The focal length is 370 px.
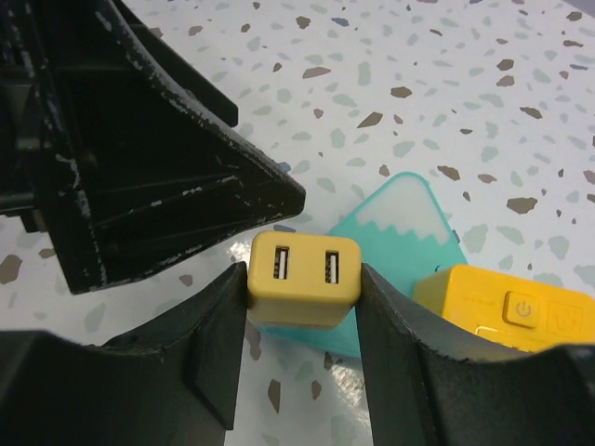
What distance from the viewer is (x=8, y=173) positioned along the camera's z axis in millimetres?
106

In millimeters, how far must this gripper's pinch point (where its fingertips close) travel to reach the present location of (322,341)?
69

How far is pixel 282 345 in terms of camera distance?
228 mm

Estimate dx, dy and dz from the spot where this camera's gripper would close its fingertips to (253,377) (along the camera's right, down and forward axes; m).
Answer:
(-0.030, 0.072, 0.070)

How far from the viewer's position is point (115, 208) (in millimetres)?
103

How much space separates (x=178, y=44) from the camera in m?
0.350

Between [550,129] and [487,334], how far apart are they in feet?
0.828

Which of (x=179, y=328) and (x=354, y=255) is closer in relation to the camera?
(x=179, y=328)

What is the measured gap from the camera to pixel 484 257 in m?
0.256

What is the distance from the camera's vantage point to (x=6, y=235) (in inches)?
10.13

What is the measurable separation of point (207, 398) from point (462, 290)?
10.6 cm

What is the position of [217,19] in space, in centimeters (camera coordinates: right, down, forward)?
(-8.9, -21.1, 36.7)

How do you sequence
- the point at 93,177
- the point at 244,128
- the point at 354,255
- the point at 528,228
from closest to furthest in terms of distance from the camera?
the point at 93,177, the point at 354,255, the point at 528,228, the point at 244,128

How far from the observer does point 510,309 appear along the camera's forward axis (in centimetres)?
14.0

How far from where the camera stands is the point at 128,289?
0.242 m

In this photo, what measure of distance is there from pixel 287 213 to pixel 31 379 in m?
0.114

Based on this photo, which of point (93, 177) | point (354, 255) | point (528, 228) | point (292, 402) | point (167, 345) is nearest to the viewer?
point (167, 345)

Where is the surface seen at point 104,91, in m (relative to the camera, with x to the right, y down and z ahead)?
(-0.047, -0.032, 0.085)

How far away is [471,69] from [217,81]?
0.778 feet

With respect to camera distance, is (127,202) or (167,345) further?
(127,202)

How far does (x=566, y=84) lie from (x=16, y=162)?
414 mm

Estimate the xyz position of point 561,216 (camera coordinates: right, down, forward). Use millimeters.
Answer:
(193, -9, 272)

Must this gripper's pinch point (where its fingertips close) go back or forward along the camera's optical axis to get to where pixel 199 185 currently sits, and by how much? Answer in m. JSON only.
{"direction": "back", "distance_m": 0.034}

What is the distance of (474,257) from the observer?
0.256 metres

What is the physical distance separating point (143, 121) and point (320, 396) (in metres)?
0.182

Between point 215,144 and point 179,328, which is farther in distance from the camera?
point 215,144

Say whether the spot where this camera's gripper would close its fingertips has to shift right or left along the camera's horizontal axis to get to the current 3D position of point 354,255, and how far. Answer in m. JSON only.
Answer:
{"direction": "right", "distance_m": 0.019}
